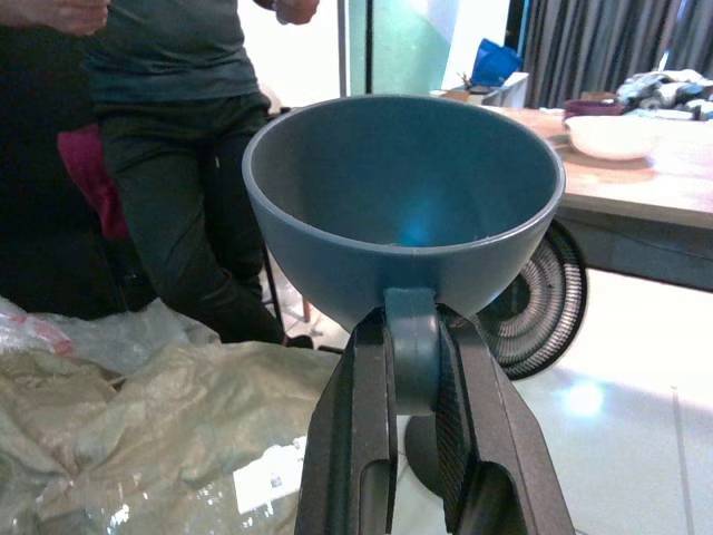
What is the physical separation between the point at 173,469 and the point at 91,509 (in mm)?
89

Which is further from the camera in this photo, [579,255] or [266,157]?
[579,255]

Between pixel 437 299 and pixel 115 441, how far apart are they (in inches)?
24.77

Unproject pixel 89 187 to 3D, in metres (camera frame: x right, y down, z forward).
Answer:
(-0.514, -0.141, 0.861)

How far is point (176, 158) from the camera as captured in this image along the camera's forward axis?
827mm

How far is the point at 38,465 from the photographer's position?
0.554 m

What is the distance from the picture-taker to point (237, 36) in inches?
33.22

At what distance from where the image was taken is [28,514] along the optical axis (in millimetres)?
502

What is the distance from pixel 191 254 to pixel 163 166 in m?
0.171

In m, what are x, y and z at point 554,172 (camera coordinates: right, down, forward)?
(0.053, -0.024, 0.120)

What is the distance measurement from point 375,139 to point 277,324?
2.689ft

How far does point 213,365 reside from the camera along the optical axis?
73.9 centimetres

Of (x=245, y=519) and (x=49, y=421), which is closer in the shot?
(x=245, y=519)

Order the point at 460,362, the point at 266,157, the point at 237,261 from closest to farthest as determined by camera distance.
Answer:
the point at 460,362 → the point at 266,157 → the point at 237,261

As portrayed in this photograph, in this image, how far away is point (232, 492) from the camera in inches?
20.96

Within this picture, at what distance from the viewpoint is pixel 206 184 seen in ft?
2.818

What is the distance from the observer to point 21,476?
1.783 feet

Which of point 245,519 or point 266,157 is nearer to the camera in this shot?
point 266,157

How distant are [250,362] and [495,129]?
2.173 feet

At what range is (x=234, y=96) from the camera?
853mm

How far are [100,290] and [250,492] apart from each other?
62.5cm

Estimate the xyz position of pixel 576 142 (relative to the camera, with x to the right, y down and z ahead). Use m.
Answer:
(0.485, -0.263, 0.992)

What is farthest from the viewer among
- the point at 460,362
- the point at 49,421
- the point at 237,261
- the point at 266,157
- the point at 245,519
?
the point at 237,261
